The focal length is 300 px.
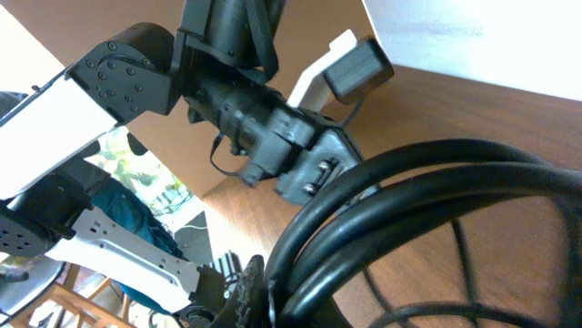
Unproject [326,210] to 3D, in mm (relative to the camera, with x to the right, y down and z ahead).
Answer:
(11, 14, 87)

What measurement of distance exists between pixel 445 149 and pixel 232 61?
7.23 inches

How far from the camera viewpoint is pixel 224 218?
2.833ft

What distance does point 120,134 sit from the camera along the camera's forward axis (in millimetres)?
2334

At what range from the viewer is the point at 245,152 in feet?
0.804

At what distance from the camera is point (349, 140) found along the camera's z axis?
0.219 m

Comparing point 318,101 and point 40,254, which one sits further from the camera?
point 40,254

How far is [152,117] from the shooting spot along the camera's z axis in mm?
870

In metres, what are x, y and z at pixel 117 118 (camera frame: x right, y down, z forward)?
(-0.144, -0.038, 0.248)

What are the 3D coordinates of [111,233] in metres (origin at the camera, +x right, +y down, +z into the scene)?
(-0.238, 0.094, 0.395)

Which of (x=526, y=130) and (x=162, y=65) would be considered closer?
(x=162, y=65)

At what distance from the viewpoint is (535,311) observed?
36.9 cm

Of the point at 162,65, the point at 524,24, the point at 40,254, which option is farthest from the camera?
the point at 524,24

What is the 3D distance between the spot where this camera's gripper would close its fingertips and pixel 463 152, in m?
0.065

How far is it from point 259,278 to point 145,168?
8.909ft

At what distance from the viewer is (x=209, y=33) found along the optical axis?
223 millimetres

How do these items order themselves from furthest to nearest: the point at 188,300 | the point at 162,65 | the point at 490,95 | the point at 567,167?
the point at 490,95
the point at 567,167
the point at 188,300
the point at 162,65

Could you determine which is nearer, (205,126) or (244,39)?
(244,39)

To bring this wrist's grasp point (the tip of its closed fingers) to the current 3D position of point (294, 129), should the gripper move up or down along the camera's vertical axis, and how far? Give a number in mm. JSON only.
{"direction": "up", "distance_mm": 58}

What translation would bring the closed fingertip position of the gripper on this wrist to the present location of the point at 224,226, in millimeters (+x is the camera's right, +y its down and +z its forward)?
(-181, 142, 739)

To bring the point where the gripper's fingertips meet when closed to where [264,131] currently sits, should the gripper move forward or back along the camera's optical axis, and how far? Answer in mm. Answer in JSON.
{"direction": "forward", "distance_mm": 128}

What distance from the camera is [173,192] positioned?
2662 mm

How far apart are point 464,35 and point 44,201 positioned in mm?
851

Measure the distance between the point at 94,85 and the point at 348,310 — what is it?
0.472 meters

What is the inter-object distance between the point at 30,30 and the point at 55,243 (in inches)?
24.80

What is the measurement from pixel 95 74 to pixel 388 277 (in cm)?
49.0

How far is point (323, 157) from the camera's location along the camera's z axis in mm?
215
